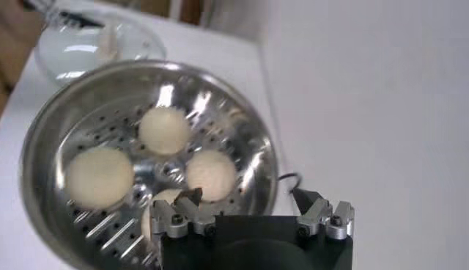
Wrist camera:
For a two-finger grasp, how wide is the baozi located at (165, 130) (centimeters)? That'd be about 7.6 centimeters.
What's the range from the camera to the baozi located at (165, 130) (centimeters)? About 34.1 centimeters.
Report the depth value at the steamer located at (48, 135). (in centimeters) About 28.3 centimeters from the camera.
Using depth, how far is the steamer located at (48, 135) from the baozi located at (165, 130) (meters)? The distance is about 0.135 meters.
